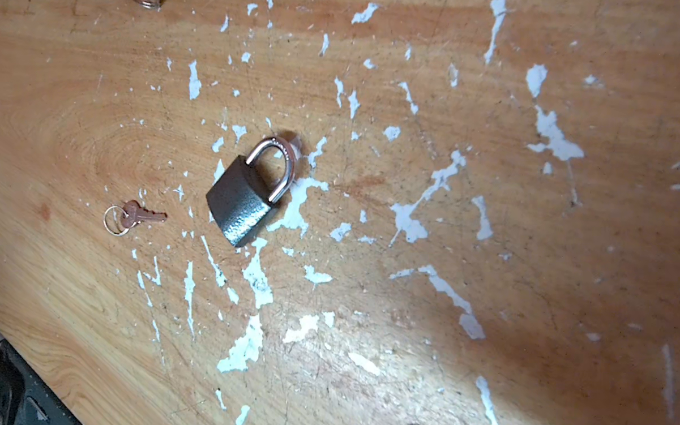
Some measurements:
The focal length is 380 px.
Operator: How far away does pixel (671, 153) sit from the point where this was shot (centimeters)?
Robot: 12.2 centimeters.
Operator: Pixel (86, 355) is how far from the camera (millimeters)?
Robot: 246 millimeters.
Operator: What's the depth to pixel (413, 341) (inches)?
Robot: 5.9 inches.
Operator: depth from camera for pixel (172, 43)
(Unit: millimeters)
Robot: 220 millimeters.
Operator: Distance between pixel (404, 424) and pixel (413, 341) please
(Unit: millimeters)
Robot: 32 millimeters.
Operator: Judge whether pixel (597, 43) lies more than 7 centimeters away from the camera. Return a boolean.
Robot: True
